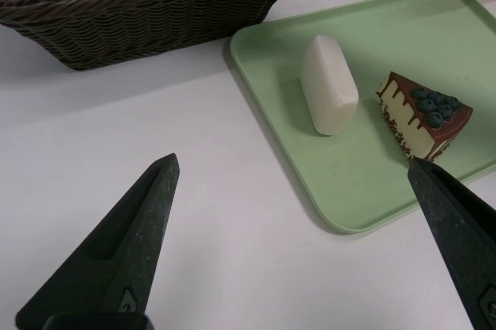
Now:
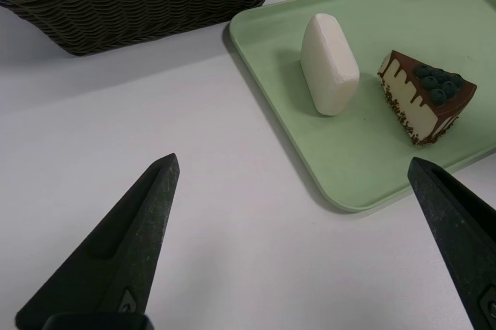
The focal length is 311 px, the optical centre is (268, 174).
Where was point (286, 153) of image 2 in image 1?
[284, 172]
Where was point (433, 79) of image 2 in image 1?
[430, 102]
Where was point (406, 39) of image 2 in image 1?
[405, 58]
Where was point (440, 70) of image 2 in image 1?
[437, 93]
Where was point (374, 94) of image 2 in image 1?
[372, 113]
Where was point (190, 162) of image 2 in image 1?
[189, 181]
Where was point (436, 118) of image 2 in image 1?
[433, 141]
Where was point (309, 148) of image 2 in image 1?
[307, 168]
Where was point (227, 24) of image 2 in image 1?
[228, 40]
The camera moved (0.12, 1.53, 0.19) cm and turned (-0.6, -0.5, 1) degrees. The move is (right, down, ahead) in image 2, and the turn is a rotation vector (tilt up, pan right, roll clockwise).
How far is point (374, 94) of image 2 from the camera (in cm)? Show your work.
Match in image 1: (372, 113)
Lens distortion: small
With the camera's turn undone = (372, 113) rotated by (0.6, 0.5, -1) degrees = (374, 108)
Disparity in y = 108 − 94 = 14 px
Pixels from centre = 108 − 174 = -66 px
Depth = (focal length × move down − pixels from centre × move ahead) / disparity = (311 × 1.53 − (-66) × 0.19) / 14 = (475.83 − (-12.54)) / 14 = 488.37 / 14 = 34.9 cm
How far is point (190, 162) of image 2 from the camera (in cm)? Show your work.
Match in image 1: (189, 181)
Lens distortion: small
With the camera's turn undone = (189, 181) rotated by (0.6, 0.5, -1) degrees = (192, 179)
Disparity in y = 179 − 162 = 17 px
Pixels from centre = 179 − 174 = 5 px
Depth = (focal length × move down − pixels from centre × move ahead) / disparity = (311 × 1.53 − 5 × 0.19) / 17 = (475.83 − 0.95) / 17 = 474.88 / 17 = 27.9 cm
